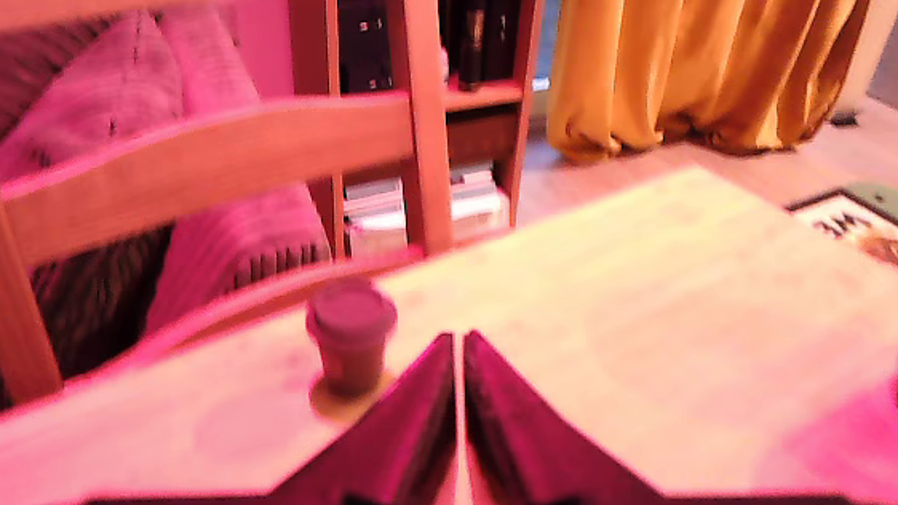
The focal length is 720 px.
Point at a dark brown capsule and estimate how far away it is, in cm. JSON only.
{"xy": [352, 333], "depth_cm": 27.6}
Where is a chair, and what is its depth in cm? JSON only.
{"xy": [197, 143], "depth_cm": 45.7}
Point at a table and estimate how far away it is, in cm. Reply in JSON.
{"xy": [681, 333], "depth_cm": 34.1}
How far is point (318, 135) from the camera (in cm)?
50.4
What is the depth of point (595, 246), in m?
0.398
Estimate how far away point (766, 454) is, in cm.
28.3
